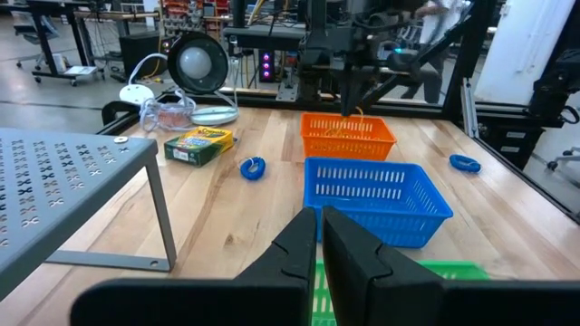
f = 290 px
Q: Nearest to the fingers out of the green plastic tray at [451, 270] and the yellow-green crayon box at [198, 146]?
A: The green plastic tray.
